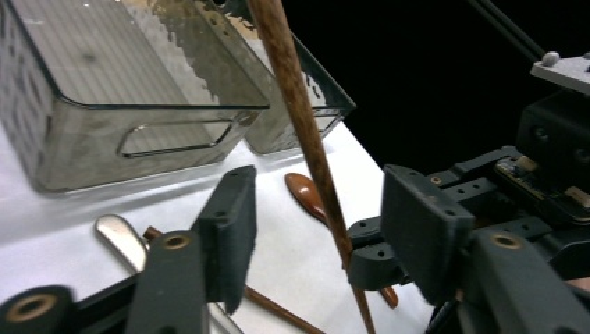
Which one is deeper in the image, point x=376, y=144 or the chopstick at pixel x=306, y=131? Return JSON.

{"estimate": "point x=376, y=144"}

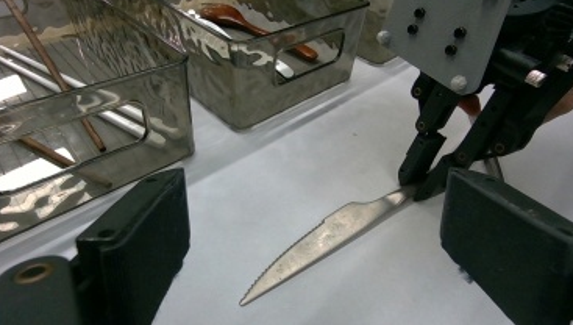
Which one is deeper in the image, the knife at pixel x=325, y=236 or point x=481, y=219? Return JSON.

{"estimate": "knife at pixel x=325, y=236"}

